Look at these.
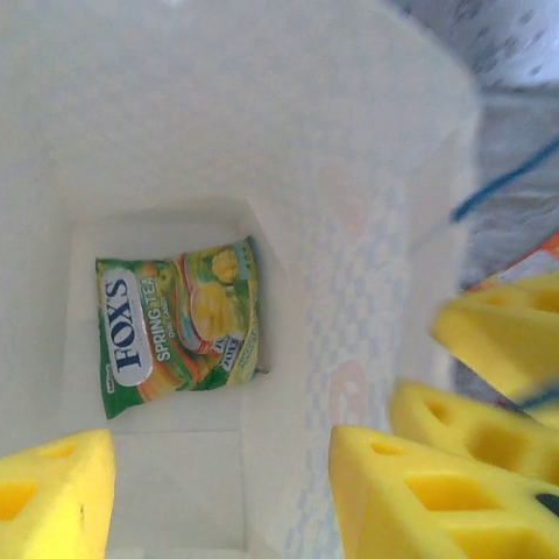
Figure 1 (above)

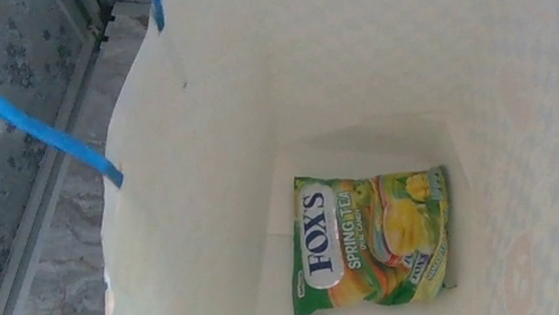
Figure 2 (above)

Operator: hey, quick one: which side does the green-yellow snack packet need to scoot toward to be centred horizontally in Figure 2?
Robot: left
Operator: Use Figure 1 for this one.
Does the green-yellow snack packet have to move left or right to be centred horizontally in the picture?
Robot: right
